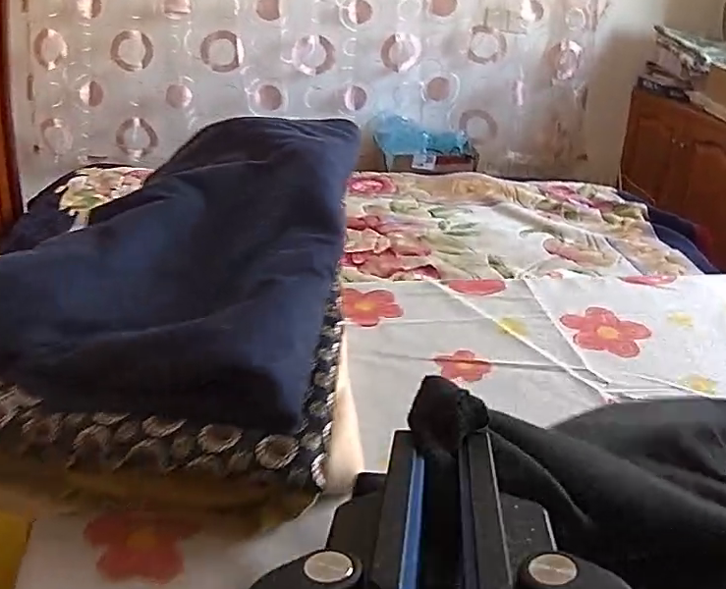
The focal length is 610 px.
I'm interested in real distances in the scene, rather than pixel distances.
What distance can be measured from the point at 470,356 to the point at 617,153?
219.8cm

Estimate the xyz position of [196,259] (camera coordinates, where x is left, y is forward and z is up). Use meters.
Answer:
(0.088, 0.312, 0.018)

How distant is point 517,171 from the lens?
87.82 inches

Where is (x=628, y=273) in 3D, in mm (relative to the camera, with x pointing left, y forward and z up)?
(-514, 1104, 43)

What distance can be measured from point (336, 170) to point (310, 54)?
5.823 feet

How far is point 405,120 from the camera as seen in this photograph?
2084mm

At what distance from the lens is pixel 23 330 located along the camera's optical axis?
0.239 meters

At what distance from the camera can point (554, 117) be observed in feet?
7.069

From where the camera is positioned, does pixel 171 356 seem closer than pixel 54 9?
Yes

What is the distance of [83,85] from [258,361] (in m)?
2.073

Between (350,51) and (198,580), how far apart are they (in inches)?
79.05

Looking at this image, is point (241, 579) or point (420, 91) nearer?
point (241, 579)

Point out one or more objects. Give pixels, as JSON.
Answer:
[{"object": "black garment", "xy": [703, 497]}]

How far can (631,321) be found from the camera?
0.425 meters

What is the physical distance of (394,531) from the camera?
83 mm

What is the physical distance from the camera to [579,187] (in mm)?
1536

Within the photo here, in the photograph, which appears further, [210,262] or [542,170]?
[542,170]

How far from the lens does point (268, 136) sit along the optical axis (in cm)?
40.1
